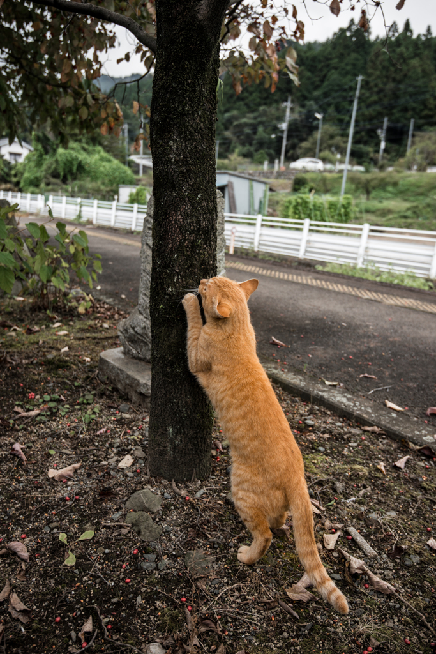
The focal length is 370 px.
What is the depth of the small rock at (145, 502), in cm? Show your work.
Edges: (128, 499), (161, 501)
Actual size ≈ 19.7 cm
Size in pixels = √((161 - 128)² + (501 - 499)²) = 33 px
Depth = focal length × actual size / size in pixels = 370 × 19.7 / 33 = 220.9 cm
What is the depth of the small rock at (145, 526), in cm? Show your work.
Edges: (130, 512), (157, 539)
Actual size ≈ 20.7 cm
Size in pixels = √((157 - 130)² + (539 - 512)²) = 38 px
Depth = focal length × actual size / size in pixels = 370 × 20.7 / 38 = 201.6 cm
